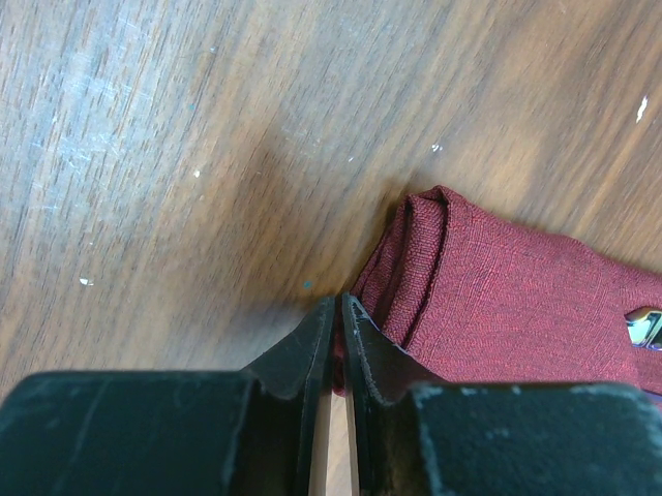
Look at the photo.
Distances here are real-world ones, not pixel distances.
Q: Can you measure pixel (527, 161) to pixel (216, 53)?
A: 11.4 cm
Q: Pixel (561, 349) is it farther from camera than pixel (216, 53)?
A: Yep
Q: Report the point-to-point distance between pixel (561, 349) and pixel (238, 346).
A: 13.1 cm
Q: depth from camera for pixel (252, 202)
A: 13.0 cm
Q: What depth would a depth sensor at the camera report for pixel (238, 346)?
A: 15.0 cm
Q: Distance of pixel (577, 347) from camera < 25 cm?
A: Yep
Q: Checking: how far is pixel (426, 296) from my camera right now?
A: 13.9 cm
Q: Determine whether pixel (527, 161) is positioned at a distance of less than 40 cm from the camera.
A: Yep
